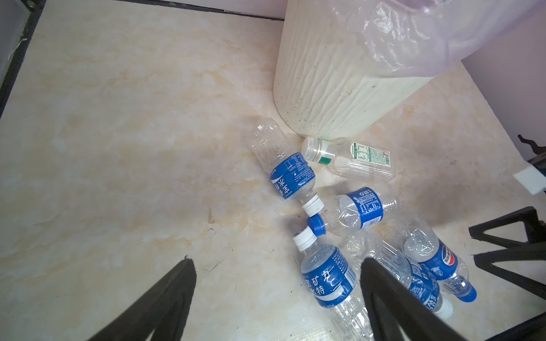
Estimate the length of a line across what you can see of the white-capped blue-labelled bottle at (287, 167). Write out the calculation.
Actual span ≈ 6.0 cm
Edge pixels: (270, 180), (303, 157)
Apparent span = √((303 − 270)² + (180 − 157)²) = 40 px
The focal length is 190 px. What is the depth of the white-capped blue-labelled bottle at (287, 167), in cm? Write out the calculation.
Depth = focal length × actual span ÷ apparent span = 190 × 6.0 ÷ 40 = 28.5 cm
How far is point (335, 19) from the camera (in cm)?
17.2
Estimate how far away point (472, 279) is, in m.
0.35
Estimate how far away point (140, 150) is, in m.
0.30
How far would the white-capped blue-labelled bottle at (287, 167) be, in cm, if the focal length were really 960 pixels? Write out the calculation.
Depth = focal length × actual span ÷ apparent span = 960 × 6.0 ÷ 40 = 144.0 cm
